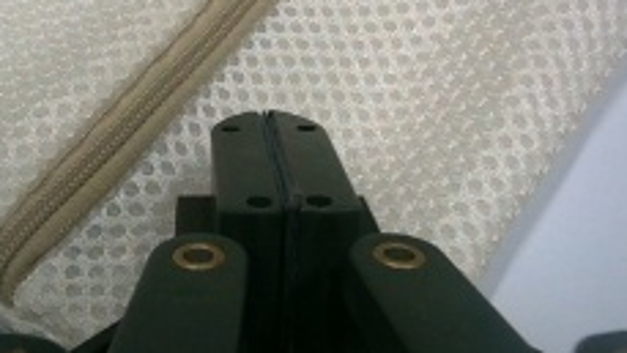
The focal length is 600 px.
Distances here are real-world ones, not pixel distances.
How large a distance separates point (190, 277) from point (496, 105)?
71mm

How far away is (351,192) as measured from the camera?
0.267 ft

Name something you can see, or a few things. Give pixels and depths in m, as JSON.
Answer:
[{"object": "zipper", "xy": [193, 69], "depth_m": 0.106}]

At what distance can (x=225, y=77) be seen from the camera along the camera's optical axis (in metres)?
0.109

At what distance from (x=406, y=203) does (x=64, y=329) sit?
60mm

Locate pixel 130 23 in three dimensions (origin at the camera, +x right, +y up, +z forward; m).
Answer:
(-0.035, 0.029, 0.109)

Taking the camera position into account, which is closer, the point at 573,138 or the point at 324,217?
the point at 324,217

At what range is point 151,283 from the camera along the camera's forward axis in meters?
0.066

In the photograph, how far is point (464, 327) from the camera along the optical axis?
0.063 metres

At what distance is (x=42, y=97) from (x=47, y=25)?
0.64 inches

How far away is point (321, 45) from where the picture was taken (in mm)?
118

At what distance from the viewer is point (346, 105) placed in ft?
0.370

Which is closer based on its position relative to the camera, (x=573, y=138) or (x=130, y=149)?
(x=130, y=149)

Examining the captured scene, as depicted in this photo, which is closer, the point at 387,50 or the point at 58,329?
the point at 58,329

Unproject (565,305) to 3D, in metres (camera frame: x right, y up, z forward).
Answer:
(0.044, -0.023, 0.113)

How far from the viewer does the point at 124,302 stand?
0.092 meters

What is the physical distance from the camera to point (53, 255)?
0.302ft

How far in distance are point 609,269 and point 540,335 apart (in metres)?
0.019
